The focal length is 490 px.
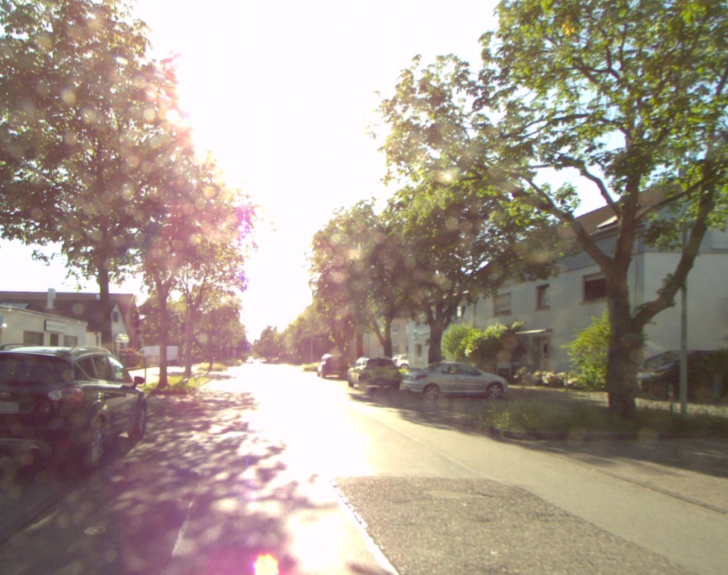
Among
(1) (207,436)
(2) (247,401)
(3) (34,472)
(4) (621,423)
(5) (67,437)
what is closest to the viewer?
(5) (67,437)

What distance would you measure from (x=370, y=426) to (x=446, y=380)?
7.56 metres

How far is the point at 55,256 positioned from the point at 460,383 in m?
14.7

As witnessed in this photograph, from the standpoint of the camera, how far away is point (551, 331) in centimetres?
2963

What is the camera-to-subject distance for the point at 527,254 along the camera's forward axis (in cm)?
2361

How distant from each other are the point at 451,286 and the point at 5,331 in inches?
808

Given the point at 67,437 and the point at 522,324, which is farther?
the point at 522,324

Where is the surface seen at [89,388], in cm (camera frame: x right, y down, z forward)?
(-365, 130, 571)

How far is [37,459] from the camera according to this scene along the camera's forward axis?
4.68 meters

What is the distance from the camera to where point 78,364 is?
573 centimetres

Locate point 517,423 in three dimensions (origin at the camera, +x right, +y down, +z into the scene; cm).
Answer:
(311, 296, 1117)

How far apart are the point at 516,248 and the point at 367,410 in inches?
355

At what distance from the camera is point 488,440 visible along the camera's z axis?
10.7 metres

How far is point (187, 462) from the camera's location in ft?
22.7

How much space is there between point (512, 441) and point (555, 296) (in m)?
20.9

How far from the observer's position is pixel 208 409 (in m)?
13.9

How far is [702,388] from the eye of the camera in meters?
20.8

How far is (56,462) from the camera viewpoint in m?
4.79

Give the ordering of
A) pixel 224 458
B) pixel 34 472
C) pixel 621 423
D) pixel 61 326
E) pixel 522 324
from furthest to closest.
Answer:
pixel 522 324, pixel 61 326, pixel 621 423, pixel 224 458, pixel 34 472

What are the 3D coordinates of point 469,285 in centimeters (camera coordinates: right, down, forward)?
(379, 4, 2072)

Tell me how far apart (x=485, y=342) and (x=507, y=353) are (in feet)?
5.80

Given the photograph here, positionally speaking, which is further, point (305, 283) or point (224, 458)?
point (305, 283)

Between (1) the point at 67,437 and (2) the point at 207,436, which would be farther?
(2) the point at 207,436
